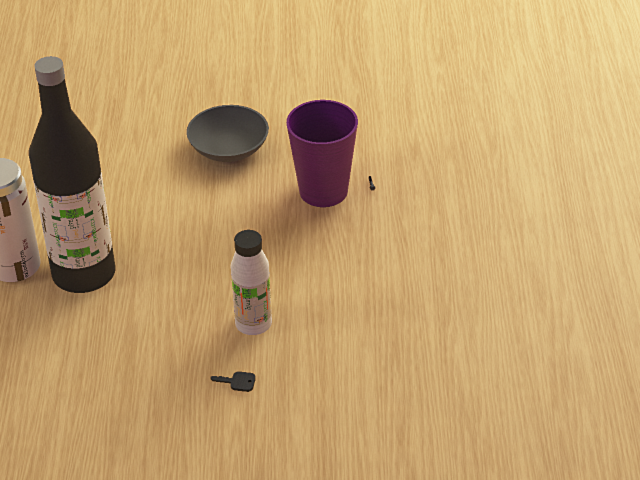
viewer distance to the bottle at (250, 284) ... 1.68 meters
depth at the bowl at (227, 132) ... 2.00 meters
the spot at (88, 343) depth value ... 1.73 meters
